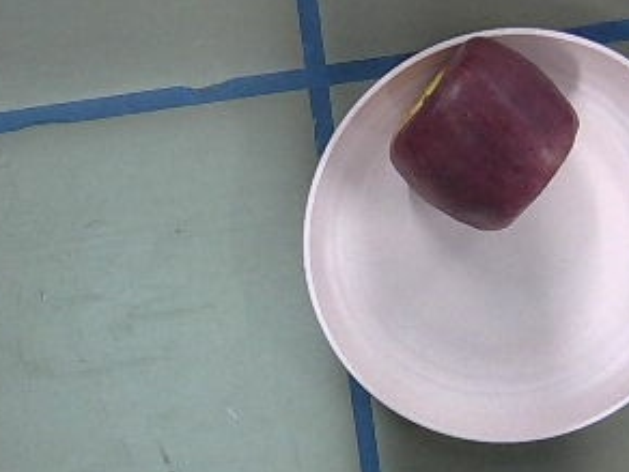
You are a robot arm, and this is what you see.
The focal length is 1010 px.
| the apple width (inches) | 2.5 |
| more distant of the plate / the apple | plate |
